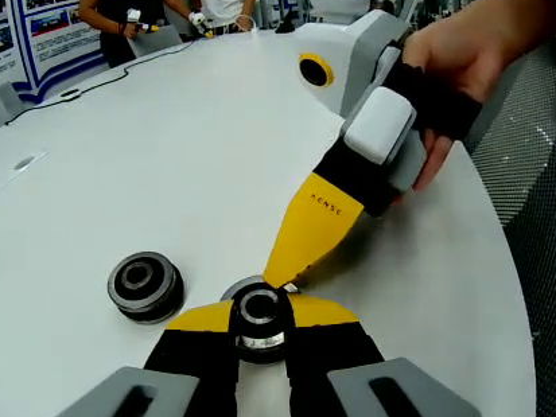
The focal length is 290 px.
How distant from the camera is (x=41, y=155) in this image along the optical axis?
33.4 centimetres

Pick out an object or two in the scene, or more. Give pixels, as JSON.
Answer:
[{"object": "black ring", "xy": [115, 293]}]

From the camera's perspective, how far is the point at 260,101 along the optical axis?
1.274ft

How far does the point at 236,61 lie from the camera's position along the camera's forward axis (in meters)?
0.651

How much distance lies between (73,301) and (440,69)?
27.2 centimetres

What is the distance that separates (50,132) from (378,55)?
582 millimetres

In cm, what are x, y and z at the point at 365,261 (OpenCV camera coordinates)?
(5.3, 3.3, 16.6)

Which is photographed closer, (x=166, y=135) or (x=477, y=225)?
(x=477, y=225)

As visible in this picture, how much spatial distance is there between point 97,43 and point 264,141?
2.638 meters

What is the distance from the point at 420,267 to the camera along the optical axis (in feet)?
0.513

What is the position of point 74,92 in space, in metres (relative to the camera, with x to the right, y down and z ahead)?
(-0.639, -0.349, 0.673)

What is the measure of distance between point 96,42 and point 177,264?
2730mm

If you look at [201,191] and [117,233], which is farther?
[201,191]

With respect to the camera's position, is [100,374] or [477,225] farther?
[477,225]

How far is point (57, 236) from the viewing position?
0.194 metres

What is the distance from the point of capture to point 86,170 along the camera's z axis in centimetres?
28.0

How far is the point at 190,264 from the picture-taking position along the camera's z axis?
0.173 m

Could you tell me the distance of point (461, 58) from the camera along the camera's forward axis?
0.122m
